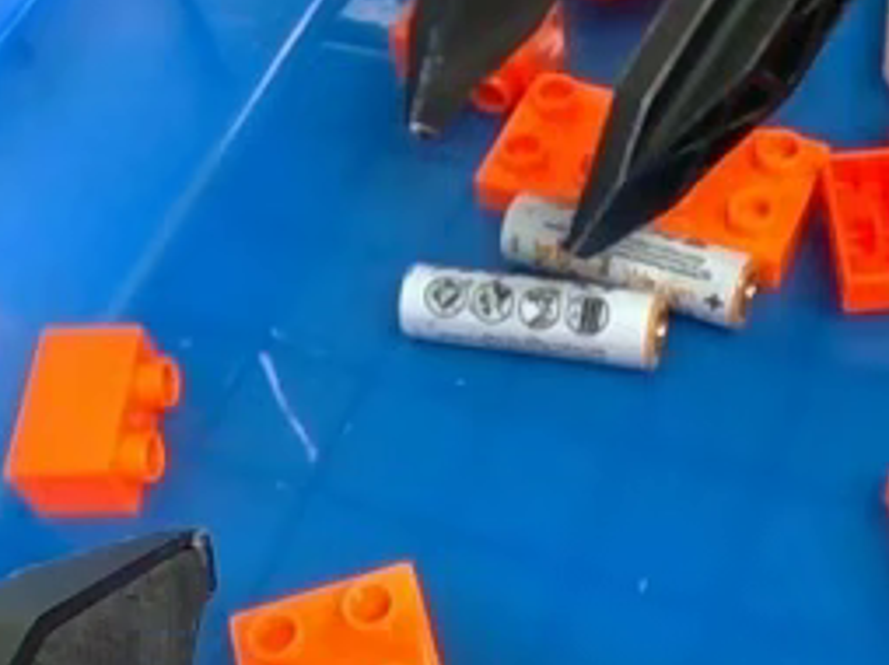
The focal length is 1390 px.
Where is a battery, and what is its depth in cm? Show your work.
Position in the image: (708, 285)
Endpoints: (507, 221), (755, 296)
Size in pixels = √((755 − 507)² + (296 − 221)²) = 259 px
Real size ≈ 4.6 cm
Distance = focal length × real size / size in pixels = 1390 × 4.6 / 259 = 24.7 cm
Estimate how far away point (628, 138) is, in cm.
20.4
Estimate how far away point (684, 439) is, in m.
0.233
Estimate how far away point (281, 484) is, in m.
0.235
